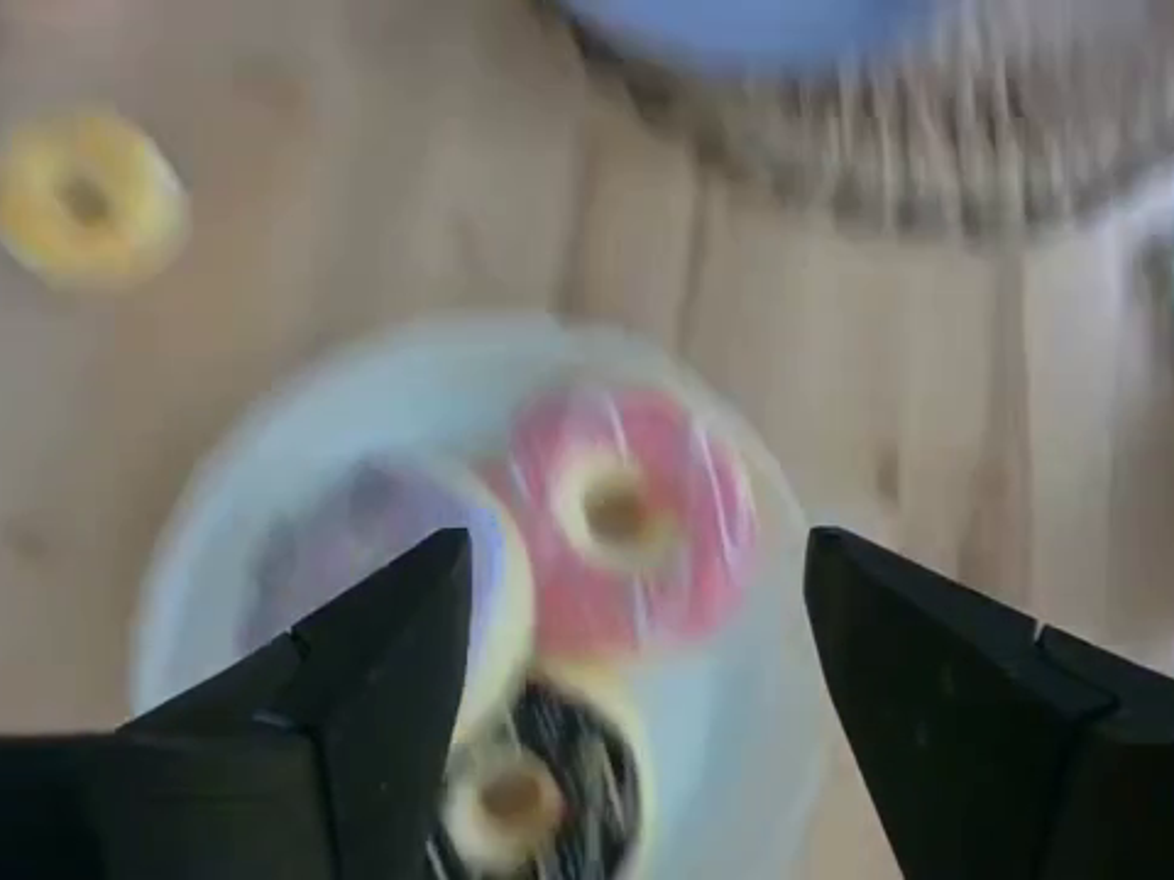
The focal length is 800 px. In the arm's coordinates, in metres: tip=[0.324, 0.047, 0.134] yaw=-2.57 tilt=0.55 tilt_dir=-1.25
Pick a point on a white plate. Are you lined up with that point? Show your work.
White plate: pixel (419, 392)
Where the gripper would land: (560, 569)
Gap right in the image ≈ -0.040 m
Gap up in the image ≈ 0.051 m
Image right, in the arm's axes = (cos(yaw), sin(yaw)) = (cos(-2.57), sin(-2.57)) = (-0.841, -0.541)
Image up, in the arm's axes = (-sin(yaw), cos(yaw)) = (0.541, -0.841)
Move = gap right · image right + gap up · image up = -0.040 · (-0.841, -0.541) + 0.051 · (0.541, -0.841) = (0.061, -0.021) m
New position = tip + move = (0.324, 0.047) + (0.061, -0.021) = (0.385, 0.026) m
Distance to move = √(0.061² + (-0.021)²) = 0.065 m
Lined up (within 0.02 m)? 0.065 ≥ 0.02, so no
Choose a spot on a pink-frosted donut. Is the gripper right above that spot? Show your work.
Pink-frosted donut: pixel (620, 480)
Where the gripper would land: (560, 569)
Gap right in the image ≈ 0.018 m
Gap up in the image ≈ 0.025 m
Image right, in the arm's axes = (cos(yaw), sin(yaw)) = (cos(-2.57), sin(-2.57)) = (-0.841, -0.541)
Image up, in the arm's axes = (-sin(yaw), cos(yaw)) = (0.541, -0.841)
Move = gap right · image right + gap up · image up = 0.018 · (-0.841, -0.541) + 0.025 · (0.541, -0.841) = (-0.002, -0.031) m
New position = tip + move = (0.324, 0.047) + (-0.002, -0.031) = (0.322, 0.016) m
Distance to move = √((-0.002)² + (-0.031)²) = 0.031 m
Lined up (within 0.02 m)? 0.031 ≥ 0.02, so no
